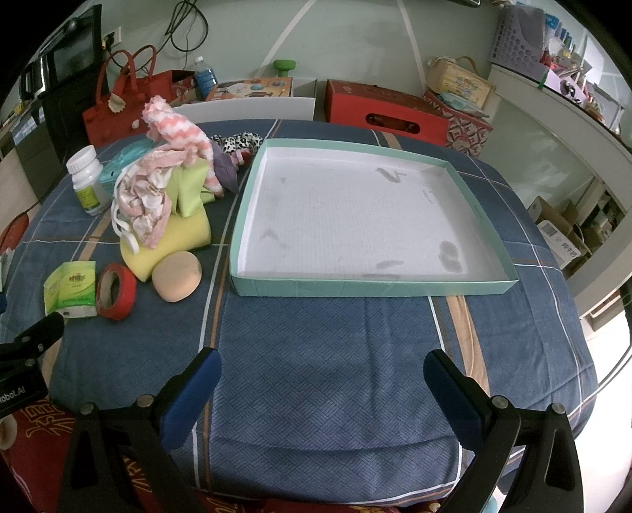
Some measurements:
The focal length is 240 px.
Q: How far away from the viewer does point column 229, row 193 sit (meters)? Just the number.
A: 0.275
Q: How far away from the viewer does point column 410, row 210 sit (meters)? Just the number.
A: 0.284
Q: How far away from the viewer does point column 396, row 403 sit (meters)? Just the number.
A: 0.163
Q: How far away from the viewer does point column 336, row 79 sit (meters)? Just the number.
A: 0.603
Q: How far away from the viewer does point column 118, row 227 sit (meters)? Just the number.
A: 0.174
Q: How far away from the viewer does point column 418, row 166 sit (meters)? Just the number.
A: 0.340
